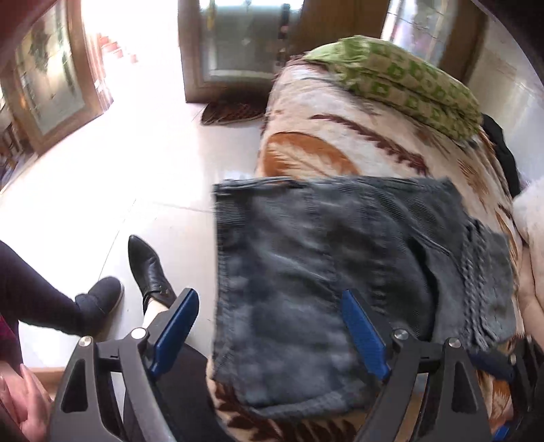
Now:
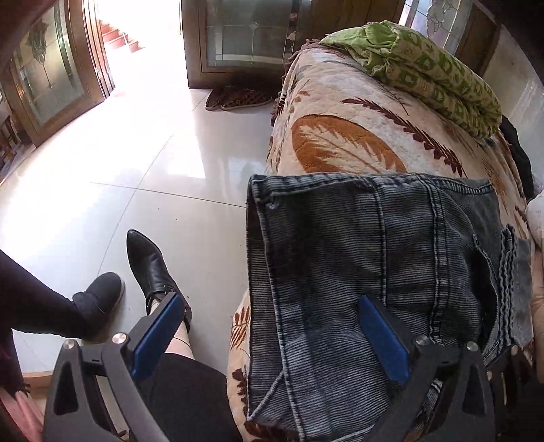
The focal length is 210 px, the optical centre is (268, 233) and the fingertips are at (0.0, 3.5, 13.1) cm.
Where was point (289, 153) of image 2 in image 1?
[260, 166]
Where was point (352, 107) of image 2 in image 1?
[316, 122]
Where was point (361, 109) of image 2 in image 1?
[325, 124]
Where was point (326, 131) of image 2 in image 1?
[290, 146]
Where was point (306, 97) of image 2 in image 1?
[279, 115]
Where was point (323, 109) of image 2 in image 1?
[291, 127]
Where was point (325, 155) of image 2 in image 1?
[285, 167]
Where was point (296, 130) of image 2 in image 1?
[266, 146]
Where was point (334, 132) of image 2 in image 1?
[297, 146]
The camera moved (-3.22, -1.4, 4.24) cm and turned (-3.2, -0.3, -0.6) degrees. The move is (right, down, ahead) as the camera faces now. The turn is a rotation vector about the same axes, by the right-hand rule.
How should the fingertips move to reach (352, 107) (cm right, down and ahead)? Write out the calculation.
Same point in image 1: (316, 122)
Lens distortion: too large to triangulate
Depth by eye ≈ 21.9 cm
Right of the camera ≈ 10.8 cm
Down from the camera ≈ -16.4 cm
Offset = (right, down, depth) - fingertips = (10.8, -16.4, 21.9) - (0.0, 3.5, 13.1) = (10.8, -19.9, 8.8) cm
Would closing now pinch that exact spot? no
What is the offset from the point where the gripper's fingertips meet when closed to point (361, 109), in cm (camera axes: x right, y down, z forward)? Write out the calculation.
Same point in image 1: (325, 124)
Lens distortion: too large to triangulate
Depth by eye ≈ 21.7 cm
Right of the camera ≈ 12.1 cm
Down from the camera ≈ -16.1 cm
Offset = (right, down, depth) - fingertips = (12.1, -16.1, 21.7) - (0.0, 3.5, 13.1) = (12.1, -19.6, 8.6) cm
Would closing now pinch that exact spot? no
